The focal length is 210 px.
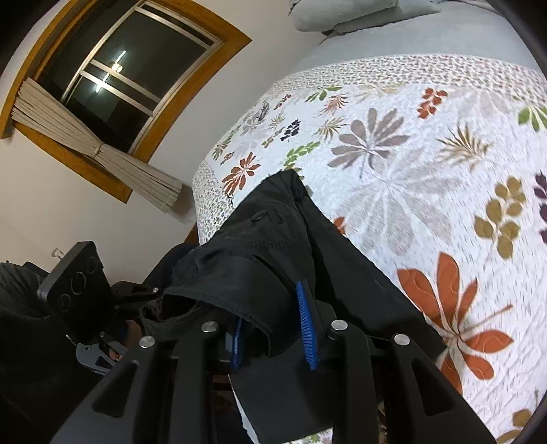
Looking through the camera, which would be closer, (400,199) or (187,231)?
(400,199)

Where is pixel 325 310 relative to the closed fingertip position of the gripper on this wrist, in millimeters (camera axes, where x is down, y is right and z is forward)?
(-2, 22, -43)

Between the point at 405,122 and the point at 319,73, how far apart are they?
0.556 metres

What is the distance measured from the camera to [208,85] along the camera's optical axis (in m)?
1.265

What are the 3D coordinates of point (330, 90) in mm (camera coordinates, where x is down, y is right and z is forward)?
(-434, 176, 516)

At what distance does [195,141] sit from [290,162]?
129.2 centimetres

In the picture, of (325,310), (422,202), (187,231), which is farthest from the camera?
(187,231)

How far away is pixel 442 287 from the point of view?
0.142 m

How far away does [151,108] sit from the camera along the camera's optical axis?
1.237m

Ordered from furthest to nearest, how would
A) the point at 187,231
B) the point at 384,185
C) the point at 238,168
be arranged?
the point at 187,231 > the point at 238,168 > the point at 384,185

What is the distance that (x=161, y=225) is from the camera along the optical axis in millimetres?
1675

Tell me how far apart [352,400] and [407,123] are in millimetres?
387

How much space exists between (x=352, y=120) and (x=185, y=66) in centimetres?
157.1

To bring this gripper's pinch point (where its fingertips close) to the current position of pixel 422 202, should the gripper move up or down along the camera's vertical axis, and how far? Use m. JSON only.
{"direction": "up", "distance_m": 0.072}

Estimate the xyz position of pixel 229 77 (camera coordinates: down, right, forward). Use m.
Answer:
(-1.213, -0.340, 1.284)

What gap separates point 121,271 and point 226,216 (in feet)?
6.079

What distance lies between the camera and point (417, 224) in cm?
19.1

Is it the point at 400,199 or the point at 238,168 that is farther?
the point at 238,168

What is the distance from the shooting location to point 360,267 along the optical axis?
0.207m

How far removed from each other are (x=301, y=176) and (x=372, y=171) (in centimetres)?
15.8

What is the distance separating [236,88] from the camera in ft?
4.421

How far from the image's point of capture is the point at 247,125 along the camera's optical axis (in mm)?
840

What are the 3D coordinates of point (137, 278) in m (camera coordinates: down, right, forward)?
(0.471, -1.379, 1.778)

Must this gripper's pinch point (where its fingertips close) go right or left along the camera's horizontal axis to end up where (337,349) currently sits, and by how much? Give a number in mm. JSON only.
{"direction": "right", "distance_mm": 23}

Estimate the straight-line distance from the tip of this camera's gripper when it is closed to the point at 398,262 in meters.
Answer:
0.145

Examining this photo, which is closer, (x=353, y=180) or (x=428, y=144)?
(x=428, y=144)

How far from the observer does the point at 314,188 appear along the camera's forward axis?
37.0 cm
